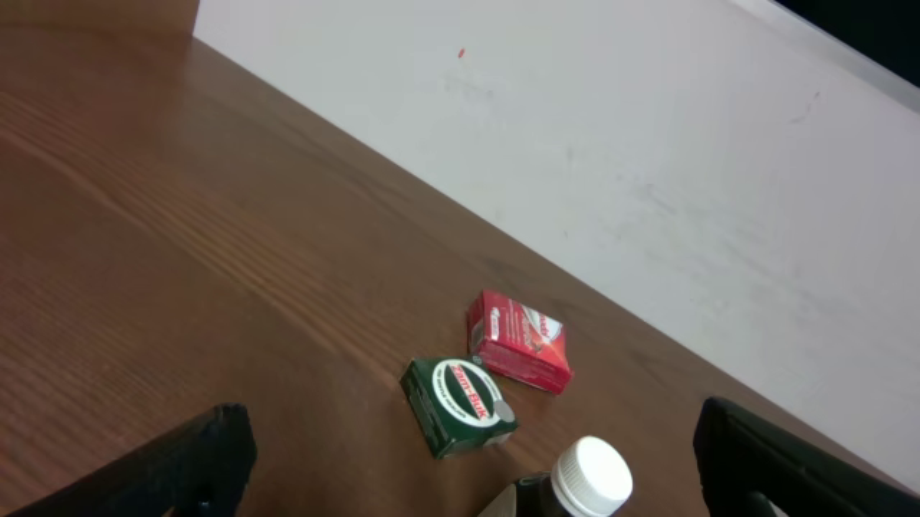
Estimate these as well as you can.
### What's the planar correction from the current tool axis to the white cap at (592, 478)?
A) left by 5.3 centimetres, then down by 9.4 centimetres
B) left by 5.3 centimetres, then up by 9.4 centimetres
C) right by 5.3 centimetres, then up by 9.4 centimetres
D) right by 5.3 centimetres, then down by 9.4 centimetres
D)

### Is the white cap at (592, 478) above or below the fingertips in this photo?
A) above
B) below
B)

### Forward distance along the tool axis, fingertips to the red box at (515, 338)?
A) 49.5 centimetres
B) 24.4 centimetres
B)

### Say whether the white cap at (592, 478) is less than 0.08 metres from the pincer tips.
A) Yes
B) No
B)

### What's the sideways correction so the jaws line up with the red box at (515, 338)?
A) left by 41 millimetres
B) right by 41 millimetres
B)

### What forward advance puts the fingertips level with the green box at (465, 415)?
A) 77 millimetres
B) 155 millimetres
B)

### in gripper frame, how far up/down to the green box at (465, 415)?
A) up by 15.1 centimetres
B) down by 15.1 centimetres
B)

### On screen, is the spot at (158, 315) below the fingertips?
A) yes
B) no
B)

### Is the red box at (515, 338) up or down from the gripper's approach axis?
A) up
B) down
B)

